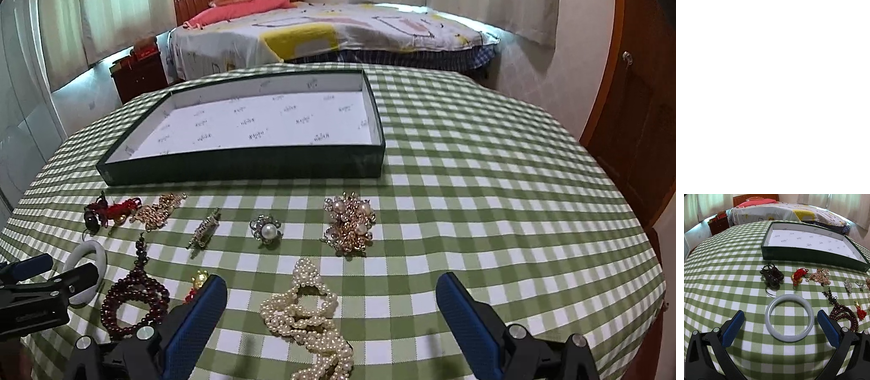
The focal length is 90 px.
Which one's nearer, the red-and-gold knotted charm seen at 798,277 or the green-and-white checked tablecloth seen at 723,274? Reply in plain English.
Answer:
Comparing how far the red-and-gold knotted charm seen at 798,277 and the green-and-white checked tablecloth seen at 723,274 are from the camera, the nearer is the red-and-gold knotted charm.
Estimate how far from the lens the point at 828,222 is. Use centimetres. Roughly is fine. Reply in plain English.
Answer:
In camera coordinates, the point at 828,222 has a depth of 60 cm.
For this image, determine the depth of the point at 770,325. Use centimetres. Roughly is fine. Reply in plain English.
Answer:
The scene depth at the point at 770,325 is 11 cm.
Can you measure the green-and-white checked tablecloth seen at 723,274 to the red-and-gold knotted charm seen at 798,277? Use centimetres. Roughly is fine. Reply in plain English.
Answer:
A straight line from the green-and-white checked tablecloth seen at 723,274 to the red-and-gold knotted charm seen at 798,277 would be 16 cm long.
The point at 724,288 closer than the point at 831,315? True or false?
Answer:
false
Figure out the depth difference between the point at 817,224 and the closer point at 803,316
Use centimetres. Roughly is fine. Reply in plain English.
Answer:
In this image, the point at 817,224 is behind the point at 803,316 by roughly 42 cm.
Please determine how far apart the point at 831,333 and the point at 724,288 are. Use centimetres. Roughly is fine. Reply in plain English.
Answer:
The direct distance between the point at 831,333 and the point at 724,288 works out to 18 cm.
